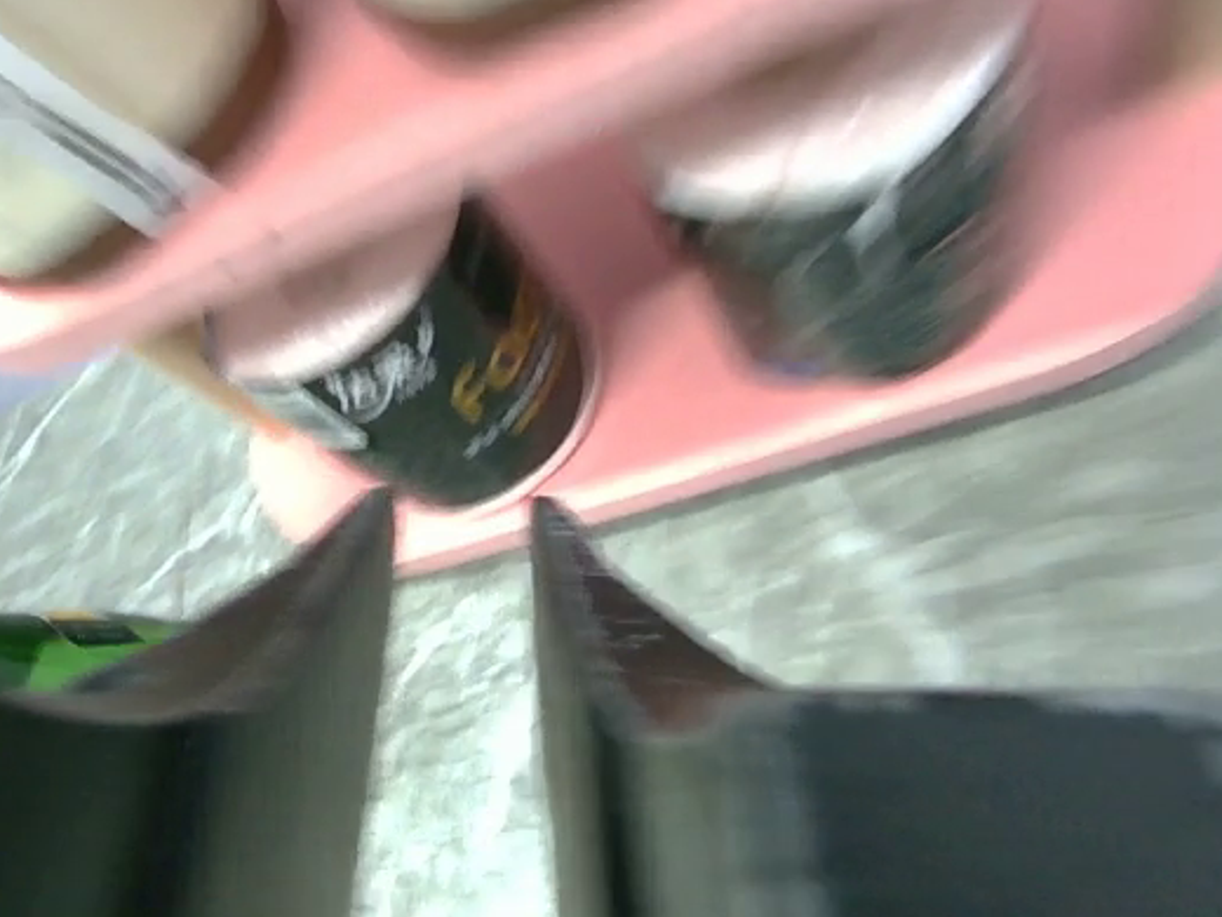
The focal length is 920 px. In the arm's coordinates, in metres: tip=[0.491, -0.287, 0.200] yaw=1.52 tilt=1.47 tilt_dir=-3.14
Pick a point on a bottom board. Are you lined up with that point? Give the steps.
Bottom board: at (1129, 205)
Where the gripper would land if lowered vertically: (749, 749)
Gap right in the picture ≈ 0.144 m
Gap up in the picture ≈ 0.137 m
Picture right, in the arm's axes = (cos(yaw), sin(yaw)) = (cos(1.52), sin(1.52)) = (0.051, 0.999)
Picture up, in the arm's axes = (-sin(yaw), cos(yaw)) = (-0.999, 0.051)
Move = gap right * picture right + gap up * picture up = 0.144 * (0.051, 0.999) + 0.137 * (-0.999, 0.051) = (-0.130, 0.151) m
Goal = tip + move = (0.491, -0.287) + (-0.130, 0.151) = (0.361, -0.136) m
Length of the move = sqrt((-0.130)^2 + 0.151^2) = 0.199 m
Lined up (within 0.02 m)? 0.199 >= 0.02, so no
